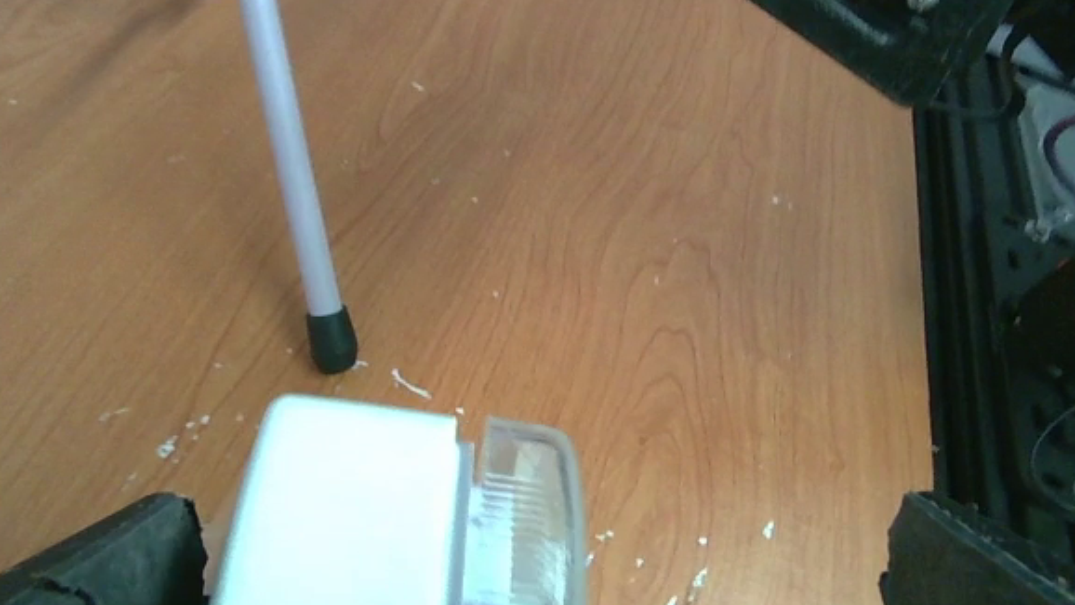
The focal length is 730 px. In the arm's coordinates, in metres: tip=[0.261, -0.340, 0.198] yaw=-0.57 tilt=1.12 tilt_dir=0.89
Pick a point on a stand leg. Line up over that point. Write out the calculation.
Stand leg: pixel (328, 322)
Where the gripper would land: (537, 546)
Gap right in the image ≈ -0.053 m
Gap up in the image ≈ 0.135 m
Image right, in the arm's axes = (cos(yaw), sin(yaw)) = (cos(-0.57), sin(-0.57)) = (0.842, -0.540)
Image up, in the arm's axes = (-sin(yaw), cos(yaw)) = (0.540, 0.842)
Move = gap right * image right + gap up * image up = -0.053 * (0.842, -0.540) + 0.135 * (0.540, 0.842) = (0.028, 0.142) m
New position = tip + move = (0.261, -0.340) + (0.028, 0.142) = (0.289, -0.198) m
Length of the move = sqrt(0.028^2 + 0.142^2) = 0.145 m
Already lined up (within 0.02 m)? 0.145 >= 0.02, so no
